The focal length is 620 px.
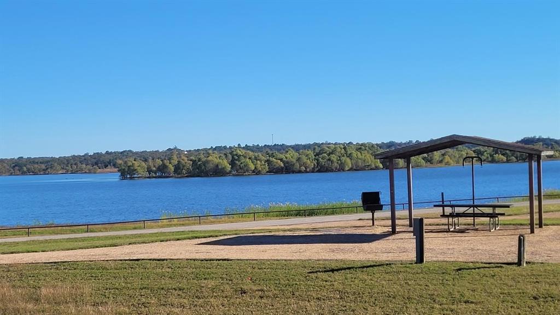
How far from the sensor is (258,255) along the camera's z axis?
14.5 metres

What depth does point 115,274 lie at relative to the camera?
41.6ft

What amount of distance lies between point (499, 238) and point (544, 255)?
3226 millimetres

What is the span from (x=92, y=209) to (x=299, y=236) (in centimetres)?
4588

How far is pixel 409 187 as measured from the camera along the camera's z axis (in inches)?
765

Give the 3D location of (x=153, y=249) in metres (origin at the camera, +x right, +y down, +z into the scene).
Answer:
(-3.47, 2.53, 17.02)

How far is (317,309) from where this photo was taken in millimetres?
9242

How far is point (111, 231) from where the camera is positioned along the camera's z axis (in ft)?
90.4

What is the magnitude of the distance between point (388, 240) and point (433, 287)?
6.68 m

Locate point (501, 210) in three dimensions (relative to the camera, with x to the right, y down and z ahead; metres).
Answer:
(10.86, 2.61, 30.39)

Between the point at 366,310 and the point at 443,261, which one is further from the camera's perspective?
the point at 443,261

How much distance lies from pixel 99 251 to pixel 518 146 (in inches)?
466

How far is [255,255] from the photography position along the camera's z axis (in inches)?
572

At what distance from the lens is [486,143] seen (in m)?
17.2

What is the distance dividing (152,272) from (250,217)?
2143cm

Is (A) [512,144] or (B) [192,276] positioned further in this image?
(A) [512,144]

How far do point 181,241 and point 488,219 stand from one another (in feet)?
38.3

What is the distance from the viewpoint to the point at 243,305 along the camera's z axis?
9.70 m

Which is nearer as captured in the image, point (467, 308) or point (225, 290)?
point (467, 308)

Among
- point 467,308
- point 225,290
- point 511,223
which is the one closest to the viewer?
point 467,308

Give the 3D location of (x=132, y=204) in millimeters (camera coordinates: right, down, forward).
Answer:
(-15648, 5022, 65875)

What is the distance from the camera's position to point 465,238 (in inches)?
643

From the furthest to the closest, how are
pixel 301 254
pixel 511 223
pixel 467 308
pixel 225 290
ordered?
pixel 511 223 → pixel 301 254 → pixel 225 290 → pixel 467 308
